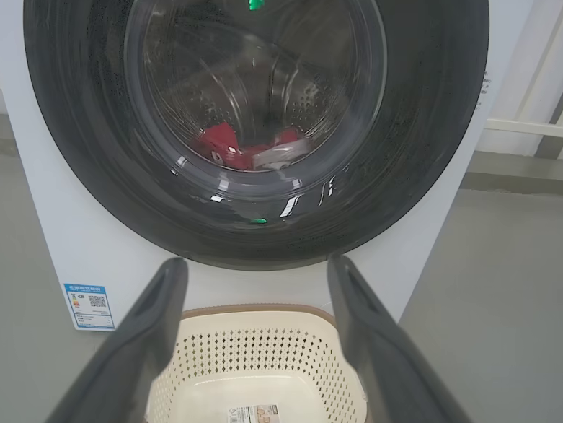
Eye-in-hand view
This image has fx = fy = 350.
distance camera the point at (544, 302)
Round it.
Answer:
82 cm.
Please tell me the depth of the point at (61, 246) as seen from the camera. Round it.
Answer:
50 cm.
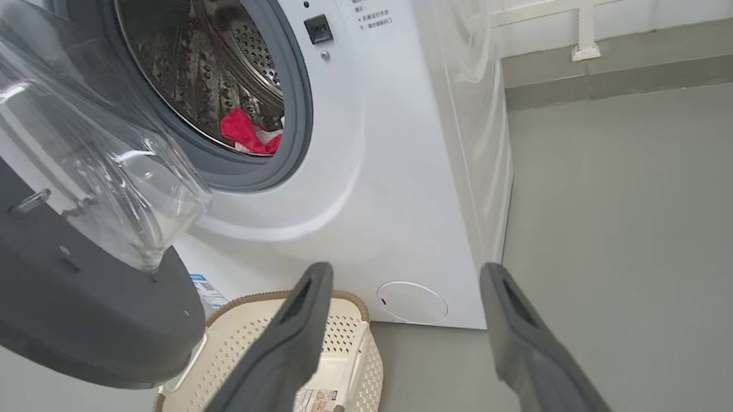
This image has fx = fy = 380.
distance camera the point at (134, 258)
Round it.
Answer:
32 cm.
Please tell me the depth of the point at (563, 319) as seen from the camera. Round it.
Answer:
51 cm.
